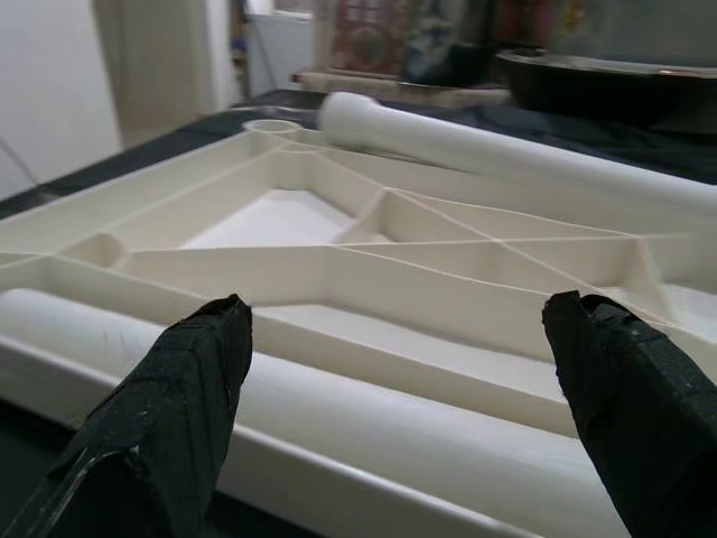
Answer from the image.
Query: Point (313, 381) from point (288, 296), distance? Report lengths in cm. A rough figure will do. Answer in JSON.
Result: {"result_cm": 9}
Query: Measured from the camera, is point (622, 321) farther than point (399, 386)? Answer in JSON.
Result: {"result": false}
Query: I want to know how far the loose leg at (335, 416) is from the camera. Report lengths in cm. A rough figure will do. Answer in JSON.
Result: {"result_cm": 13}
